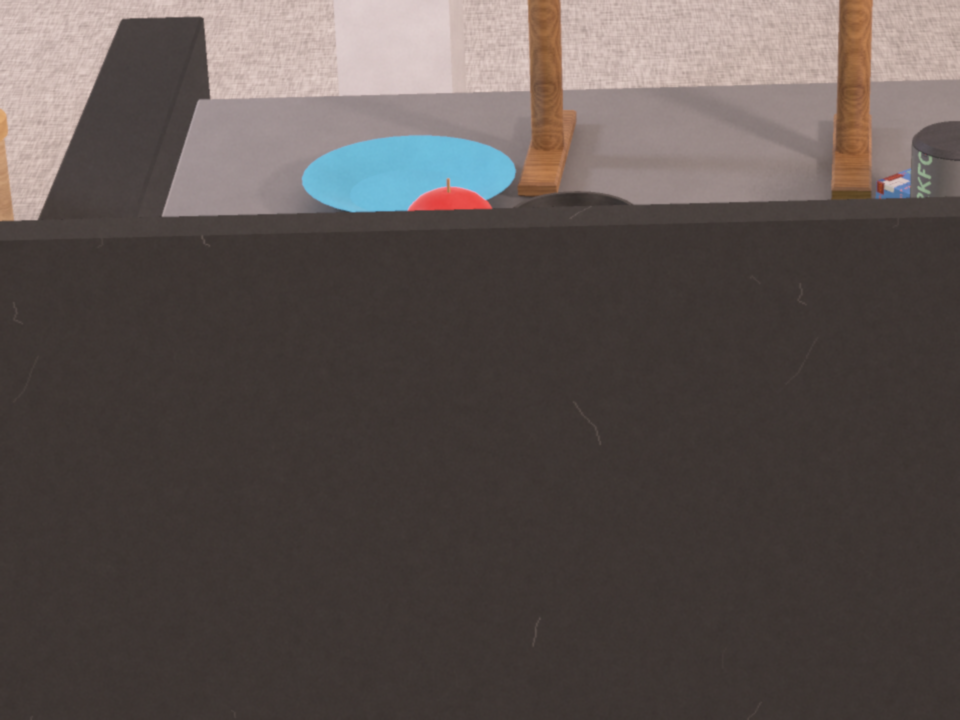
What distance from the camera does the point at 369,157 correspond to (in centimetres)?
216.4

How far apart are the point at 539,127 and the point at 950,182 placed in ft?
1.370

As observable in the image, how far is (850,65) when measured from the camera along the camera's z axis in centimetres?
209.8

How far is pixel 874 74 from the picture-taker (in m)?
4.165

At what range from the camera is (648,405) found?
43.25 inches

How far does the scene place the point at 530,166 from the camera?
2132 mm

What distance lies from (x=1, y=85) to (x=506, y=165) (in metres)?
2.282

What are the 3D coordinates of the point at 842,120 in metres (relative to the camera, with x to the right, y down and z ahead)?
(0.280, -0.185, 2.121)

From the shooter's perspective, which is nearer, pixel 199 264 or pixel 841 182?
pixel 199 264

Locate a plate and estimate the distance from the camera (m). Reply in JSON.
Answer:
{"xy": [404, 172], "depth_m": 2.154}

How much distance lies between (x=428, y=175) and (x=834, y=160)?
31.5 cm

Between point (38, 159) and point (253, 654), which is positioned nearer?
point (253, 654)

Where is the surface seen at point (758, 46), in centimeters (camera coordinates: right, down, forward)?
(43.5, -49.0, 429.7)

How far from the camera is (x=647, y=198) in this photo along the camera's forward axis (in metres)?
2.100

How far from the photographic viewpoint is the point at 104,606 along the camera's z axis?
3.752 ft

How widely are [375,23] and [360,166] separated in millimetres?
955

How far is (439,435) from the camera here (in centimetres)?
110.6

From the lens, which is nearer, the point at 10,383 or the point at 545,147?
the point at 10,383
